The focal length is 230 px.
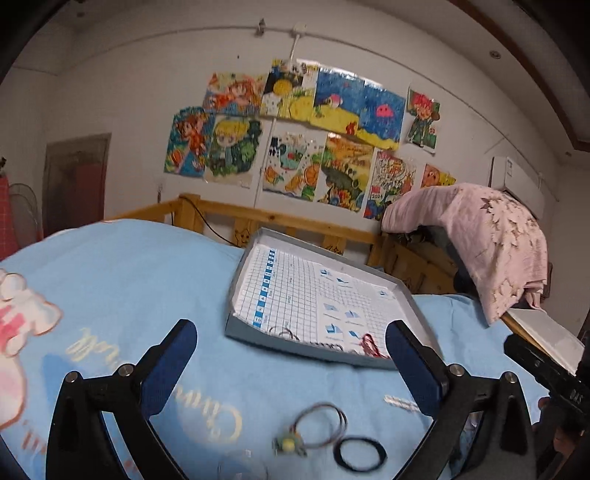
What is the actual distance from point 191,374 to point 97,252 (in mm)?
241

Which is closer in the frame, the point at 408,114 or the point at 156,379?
the point at 156,379

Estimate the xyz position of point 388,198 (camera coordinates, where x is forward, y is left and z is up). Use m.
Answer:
(1.117, -0.518, 0.319)

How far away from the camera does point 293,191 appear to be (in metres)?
1.096

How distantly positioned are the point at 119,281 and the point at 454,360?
0.548m

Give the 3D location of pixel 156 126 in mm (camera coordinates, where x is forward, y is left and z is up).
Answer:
(930, 742, 715)

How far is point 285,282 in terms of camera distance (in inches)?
14.52

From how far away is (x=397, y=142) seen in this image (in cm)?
101.4

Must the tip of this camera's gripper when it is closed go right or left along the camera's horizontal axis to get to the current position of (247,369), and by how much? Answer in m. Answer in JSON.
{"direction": "left", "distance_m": 0.050}

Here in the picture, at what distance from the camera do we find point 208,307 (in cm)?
26.8

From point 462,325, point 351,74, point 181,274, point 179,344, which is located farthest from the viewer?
point 351,74

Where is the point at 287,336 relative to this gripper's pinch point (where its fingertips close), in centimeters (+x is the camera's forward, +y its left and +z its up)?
(15.3, 0.6, -6.7)

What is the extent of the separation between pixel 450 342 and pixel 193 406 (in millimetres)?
450

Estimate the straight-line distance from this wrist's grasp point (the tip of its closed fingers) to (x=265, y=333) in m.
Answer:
0.119

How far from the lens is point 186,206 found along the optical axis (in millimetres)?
1003

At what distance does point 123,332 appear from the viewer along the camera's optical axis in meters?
0.176

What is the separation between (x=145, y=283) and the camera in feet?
0.801

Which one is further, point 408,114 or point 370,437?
point 408,114

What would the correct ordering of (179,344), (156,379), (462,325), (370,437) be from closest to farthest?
(156,379), (179,344), (370,437), (462,325)

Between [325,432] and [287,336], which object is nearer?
[325,432]

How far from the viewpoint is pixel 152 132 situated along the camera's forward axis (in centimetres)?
93.8

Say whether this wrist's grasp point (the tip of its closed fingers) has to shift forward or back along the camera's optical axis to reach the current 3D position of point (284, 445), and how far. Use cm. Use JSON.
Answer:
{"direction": "forward", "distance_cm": 2.5}

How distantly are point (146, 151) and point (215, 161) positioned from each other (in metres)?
0.441

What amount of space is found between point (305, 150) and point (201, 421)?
1112 mm

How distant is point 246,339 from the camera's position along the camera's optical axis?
0.245 metres

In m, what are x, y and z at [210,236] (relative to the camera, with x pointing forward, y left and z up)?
(1.125, 0.422, 0.106)

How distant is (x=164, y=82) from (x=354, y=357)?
1.485 m
